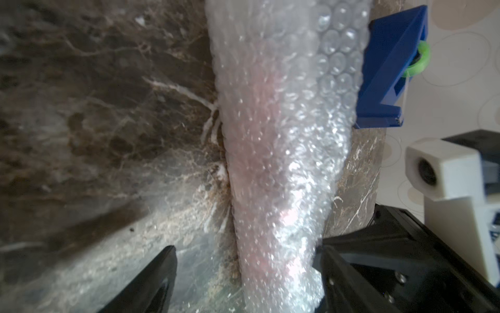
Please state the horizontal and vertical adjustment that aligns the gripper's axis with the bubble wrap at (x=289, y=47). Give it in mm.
Move 20 millimeters right and 94 millimeters up.
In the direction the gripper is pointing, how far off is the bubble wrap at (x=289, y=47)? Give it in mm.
The bubble wrap at (x=289, y=47): 35 millimeters.
